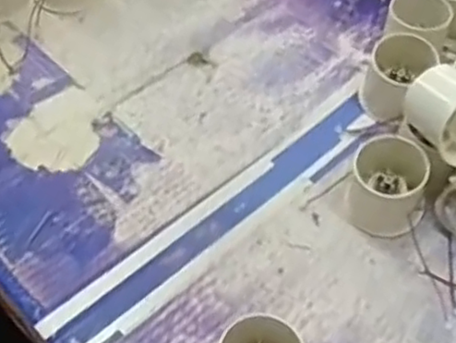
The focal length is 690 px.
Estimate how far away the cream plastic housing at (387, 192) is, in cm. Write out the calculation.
Endpoints: (389, 133), (388, 238)
Real size: about 7.5 cm
Size in pixels = sqrt((389 - 388)^2 + (238 - 133)^2) = 105 px
Depth = focal length * real size / size in pixels = 690 * 7.5 / 105 = 49.3 cm
